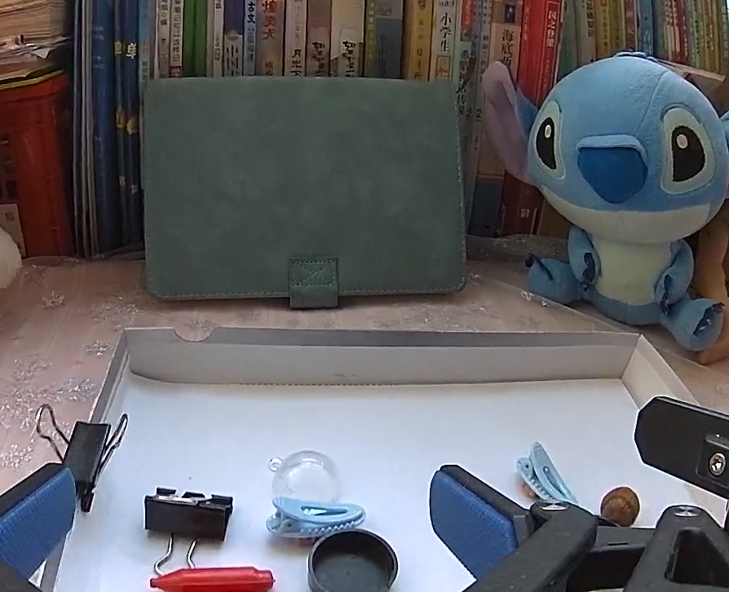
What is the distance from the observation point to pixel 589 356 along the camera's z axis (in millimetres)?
343

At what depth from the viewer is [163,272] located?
376 millimetres

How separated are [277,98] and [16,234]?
0.713ft

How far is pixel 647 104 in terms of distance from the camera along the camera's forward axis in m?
0.344

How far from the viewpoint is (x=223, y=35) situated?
0.407 metres

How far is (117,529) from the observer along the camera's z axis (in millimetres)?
220

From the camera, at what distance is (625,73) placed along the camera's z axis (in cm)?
35.7

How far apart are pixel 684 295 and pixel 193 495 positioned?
14.18 inches

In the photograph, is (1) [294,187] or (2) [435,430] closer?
(2) [435,430]

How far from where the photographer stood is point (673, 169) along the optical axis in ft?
1.135

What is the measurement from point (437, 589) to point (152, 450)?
0.469 ft

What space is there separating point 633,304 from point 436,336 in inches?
7.06

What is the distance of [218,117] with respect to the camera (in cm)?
38.3

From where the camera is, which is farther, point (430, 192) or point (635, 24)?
point (635, 24)

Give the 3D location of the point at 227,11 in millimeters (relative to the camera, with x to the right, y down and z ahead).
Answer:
(-91, -208, 399)

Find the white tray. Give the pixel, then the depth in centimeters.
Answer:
(383, 349), 31.9 centimeters

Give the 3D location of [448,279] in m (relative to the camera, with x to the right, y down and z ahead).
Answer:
(0.059, -0.012, 0.422)

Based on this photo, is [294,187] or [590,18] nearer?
[294,187]
